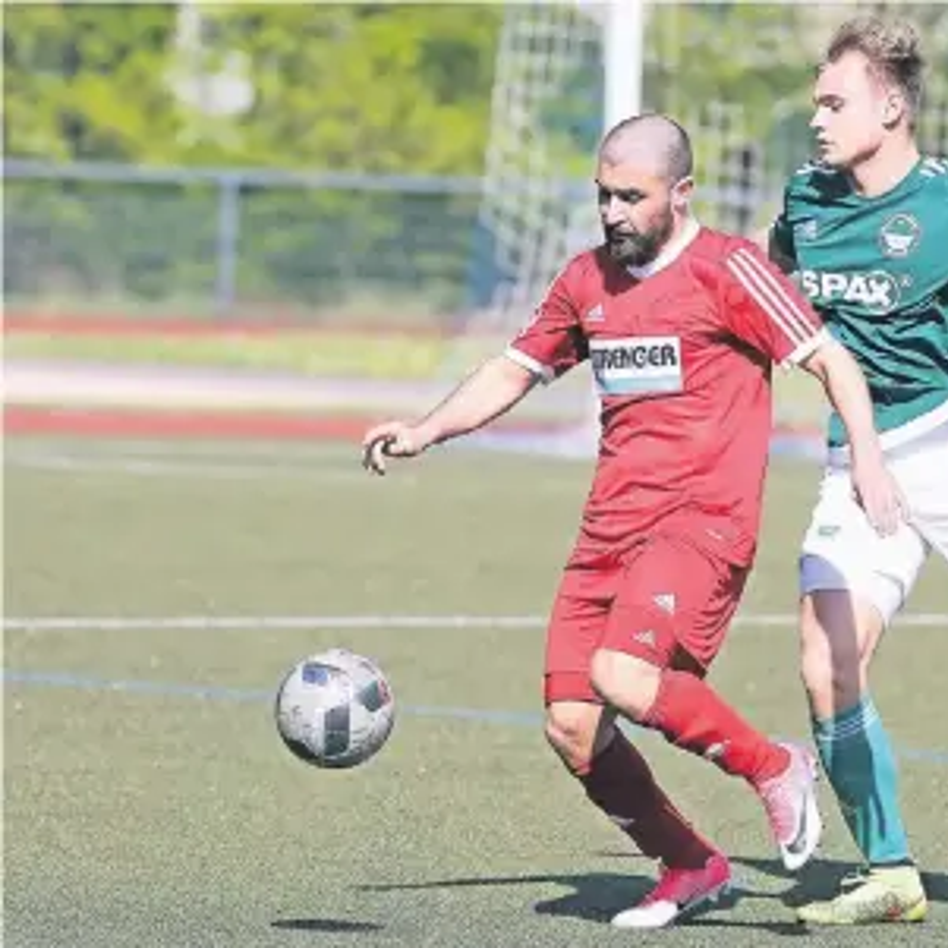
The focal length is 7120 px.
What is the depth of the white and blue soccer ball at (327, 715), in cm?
1526.6
